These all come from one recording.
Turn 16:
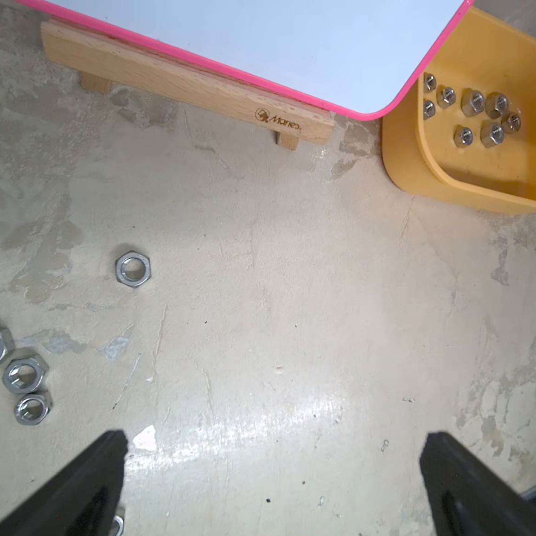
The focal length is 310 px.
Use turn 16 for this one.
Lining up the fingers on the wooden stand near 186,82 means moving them 59 mm to the left and 98 mm up.
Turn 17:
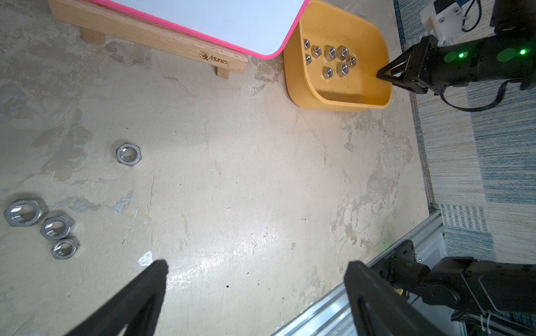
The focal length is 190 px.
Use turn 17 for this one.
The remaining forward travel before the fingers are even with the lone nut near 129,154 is 144 mm.
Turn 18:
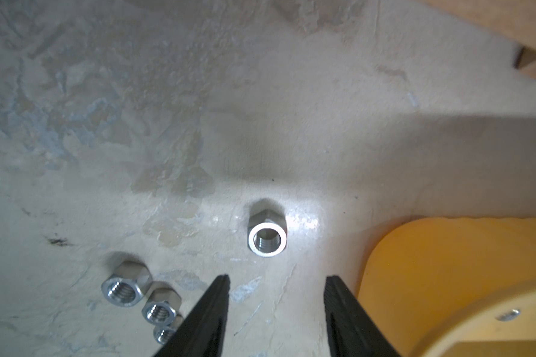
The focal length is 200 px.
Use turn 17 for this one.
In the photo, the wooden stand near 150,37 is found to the left of the gripper.
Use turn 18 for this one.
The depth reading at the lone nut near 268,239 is 129 mm.
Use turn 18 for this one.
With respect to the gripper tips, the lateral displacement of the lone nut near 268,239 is 8 mm to the left.
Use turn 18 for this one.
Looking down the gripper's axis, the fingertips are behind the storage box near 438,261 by 6 mm.
